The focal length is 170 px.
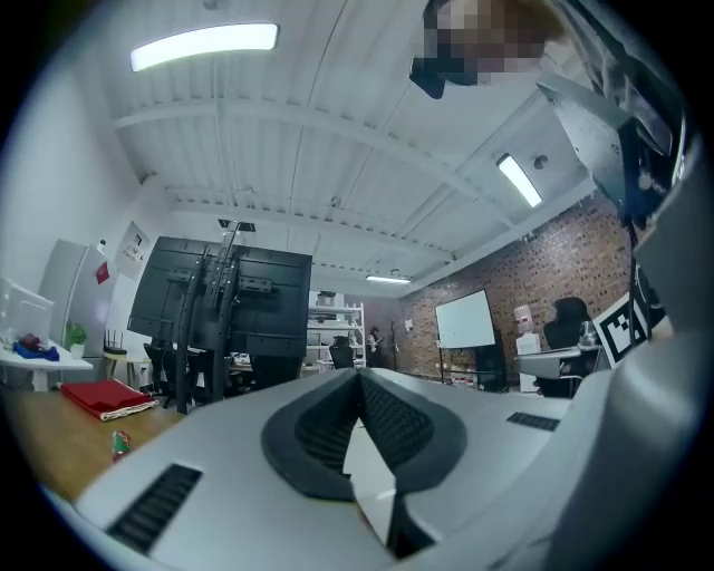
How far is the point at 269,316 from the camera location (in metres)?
1.06

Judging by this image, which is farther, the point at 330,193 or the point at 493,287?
the point at 493,287

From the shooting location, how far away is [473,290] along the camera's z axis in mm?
3537

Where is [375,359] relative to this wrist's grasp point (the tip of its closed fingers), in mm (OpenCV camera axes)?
(686, 2916, 5924)

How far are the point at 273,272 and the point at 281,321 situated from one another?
0.37 meters

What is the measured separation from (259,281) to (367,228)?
259.6cm

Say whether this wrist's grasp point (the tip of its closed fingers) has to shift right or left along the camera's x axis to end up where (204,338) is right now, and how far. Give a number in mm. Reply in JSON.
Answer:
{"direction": "left", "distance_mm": 956}

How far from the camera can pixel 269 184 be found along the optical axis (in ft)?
6.94

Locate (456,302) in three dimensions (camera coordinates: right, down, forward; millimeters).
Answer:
(2119, 452, 3268)

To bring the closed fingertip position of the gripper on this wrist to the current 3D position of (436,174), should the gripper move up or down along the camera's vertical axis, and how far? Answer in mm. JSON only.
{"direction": "up", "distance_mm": 1454}

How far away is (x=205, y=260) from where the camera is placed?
927 mm

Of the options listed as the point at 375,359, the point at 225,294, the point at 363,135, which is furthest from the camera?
the point at 375,359

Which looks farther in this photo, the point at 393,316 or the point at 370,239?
the point at 393,316

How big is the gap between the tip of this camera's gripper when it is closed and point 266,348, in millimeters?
1085

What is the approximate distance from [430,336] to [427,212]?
3481 millimetres

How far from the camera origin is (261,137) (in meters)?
1.46

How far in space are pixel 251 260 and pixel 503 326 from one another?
13.952 ft

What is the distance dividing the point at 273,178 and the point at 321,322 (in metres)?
3.54

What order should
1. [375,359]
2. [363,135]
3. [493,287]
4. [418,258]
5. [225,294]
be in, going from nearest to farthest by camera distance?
[225,294] < [363,135] < [493,287] < [418,258] < [375,359]

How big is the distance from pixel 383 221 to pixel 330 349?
256.0 centimetres

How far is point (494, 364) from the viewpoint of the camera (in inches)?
97.03

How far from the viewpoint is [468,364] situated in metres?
3.00

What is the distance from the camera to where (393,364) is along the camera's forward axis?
18.045ft

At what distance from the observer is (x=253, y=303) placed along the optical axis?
1044 mm

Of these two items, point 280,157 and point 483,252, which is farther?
point 483,252

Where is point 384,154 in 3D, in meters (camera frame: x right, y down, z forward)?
(0.343, -1.607, 1.820)

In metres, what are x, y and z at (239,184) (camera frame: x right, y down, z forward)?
(-1.755, -1.450, 2.011)
